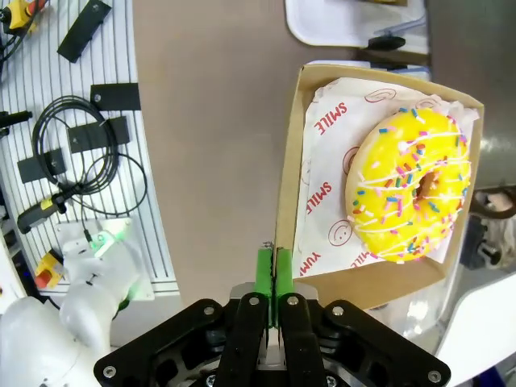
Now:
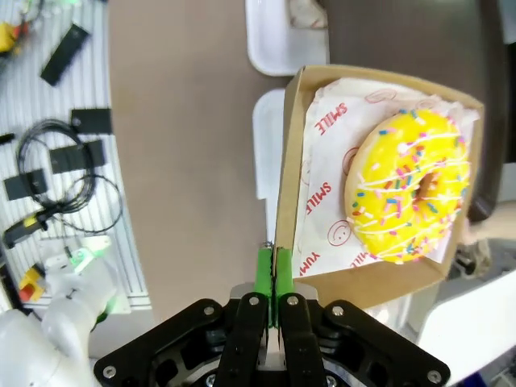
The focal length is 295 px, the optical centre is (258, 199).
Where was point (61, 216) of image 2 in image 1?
[81, 198]
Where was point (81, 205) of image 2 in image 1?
[102, 186]
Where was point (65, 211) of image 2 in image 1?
[85, 192]
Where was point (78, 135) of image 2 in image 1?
[100, 112]
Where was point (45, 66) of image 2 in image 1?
[62, 42]
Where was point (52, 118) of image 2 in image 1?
[71, 94]
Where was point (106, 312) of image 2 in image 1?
[127, 299]
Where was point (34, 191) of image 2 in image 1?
[51, 172]
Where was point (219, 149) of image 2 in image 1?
[256, 122]
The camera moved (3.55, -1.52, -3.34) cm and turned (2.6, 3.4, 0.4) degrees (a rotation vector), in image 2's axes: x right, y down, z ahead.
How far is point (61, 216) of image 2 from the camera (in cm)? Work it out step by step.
In image 1: (81, 198)
Lens distortion: too large to triangulate
Depth by eye ≈ 61.9 cm
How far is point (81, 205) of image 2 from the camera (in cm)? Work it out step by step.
In image 1: (102, 186)
Lens distortion: too large to triangulate
Depth by eye ≈ 62.0 cm
